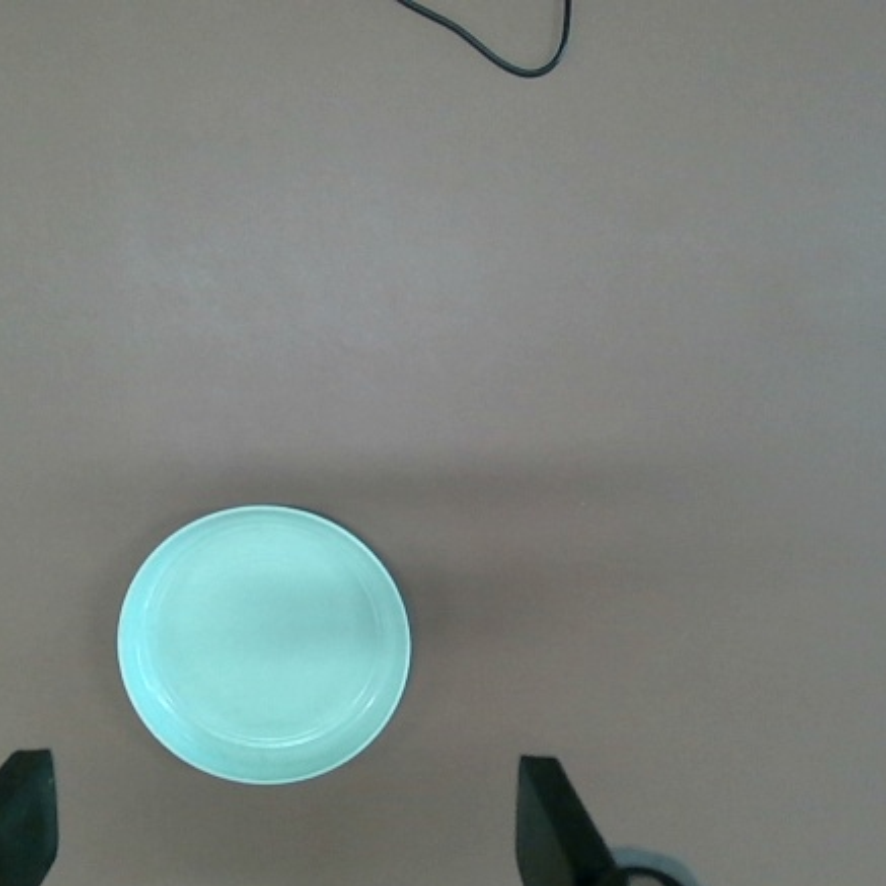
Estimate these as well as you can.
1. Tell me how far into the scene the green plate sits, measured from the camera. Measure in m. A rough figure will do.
about 0.55 meters
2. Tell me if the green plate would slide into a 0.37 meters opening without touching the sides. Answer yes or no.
yes
